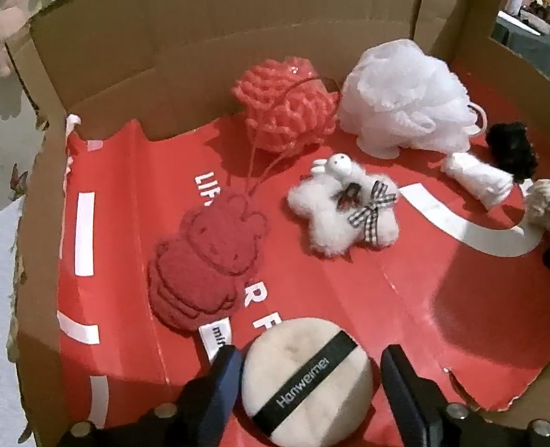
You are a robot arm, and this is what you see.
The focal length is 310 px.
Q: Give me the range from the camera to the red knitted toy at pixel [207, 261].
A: about 12.2 cm
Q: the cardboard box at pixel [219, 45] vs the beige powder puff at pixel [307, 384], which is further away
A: the cardboard box
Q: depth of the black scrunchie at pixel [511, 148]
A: about 18.0 cm
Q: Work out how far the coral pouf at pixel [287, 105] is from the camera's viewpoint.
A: about 16.3 cm
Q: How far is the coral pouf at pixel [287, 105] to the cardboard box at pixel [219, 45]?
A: about 7.8 cm
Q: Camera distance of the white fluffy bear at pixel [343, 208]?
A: about 15.4 cm
